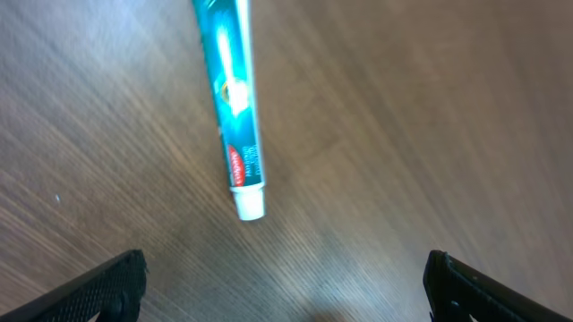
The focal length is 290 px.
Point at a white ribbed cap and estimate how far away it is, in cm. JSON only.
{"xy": [249, 199], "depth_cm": 17.5}
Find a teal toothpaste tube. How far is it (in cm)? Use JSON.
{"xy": [224, 14], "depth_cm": 16.1}
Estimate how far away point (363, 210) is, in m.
0.229
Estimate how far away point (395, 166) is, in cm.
23.4
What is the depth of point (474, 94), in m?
0.252
